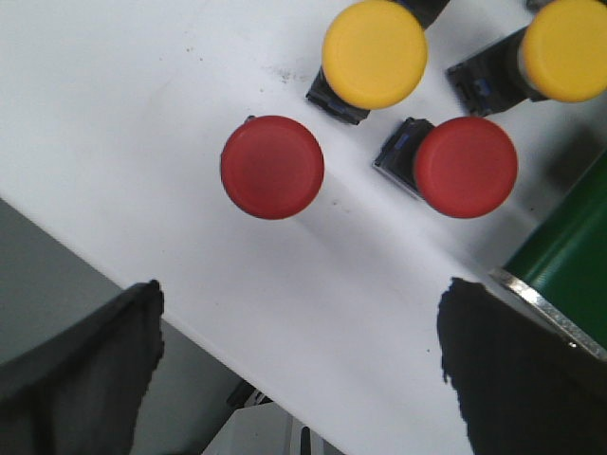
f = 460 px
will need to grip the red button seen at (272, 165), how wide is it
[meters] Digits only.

0.037

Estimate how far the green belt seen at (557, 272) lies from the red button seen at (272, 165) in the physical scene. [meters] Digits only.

0.120

